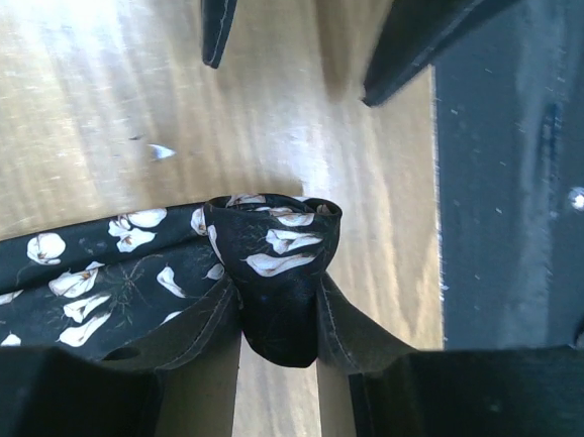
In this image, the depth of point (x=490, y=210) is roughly 187 mm.
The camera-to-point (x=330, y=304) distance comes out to 105 mm.
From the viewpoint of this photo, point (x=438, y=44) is 107 mm away.
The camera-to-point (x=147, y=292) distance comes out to 146 mm.
